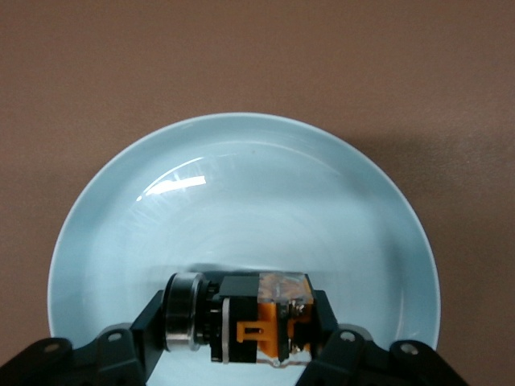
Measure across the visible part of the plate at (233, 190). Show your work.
True size ~ 16.8 cm
Opposite edges: (62, 229), (423, 231)
Apparent size = sqrt((423 - 62)**2 + (231 - 229)**2) = 361 px
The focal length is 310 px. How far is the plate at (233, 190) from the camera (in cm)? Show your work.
Depth = focal length * true size / apparent size = 310 * 16.8 / 361 = 14.4 cm
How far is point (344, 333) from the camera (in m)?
0.114
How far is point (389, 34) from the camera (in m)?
0.154
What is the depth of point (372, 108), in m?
0.157
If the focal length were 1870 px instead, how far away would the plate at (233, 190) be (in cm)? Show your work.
Depth = focal length * true size / apparent size = 1870 * 16.8 / 361 = 87.0 cm
